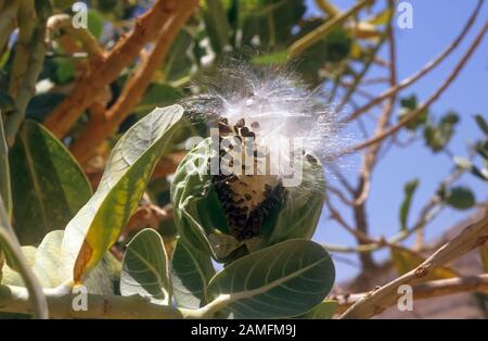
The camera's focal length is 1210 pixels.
the green leaf located at (x=119, y=190) z-depth ... 28.3 inches
the point at (x=283, y=198) z-depth ... 30.6 inches
the point at (x=275, y=102) z-depth ... 32.3 inches
the point at (x=162, y=279) z-depth ... 29.9 inches
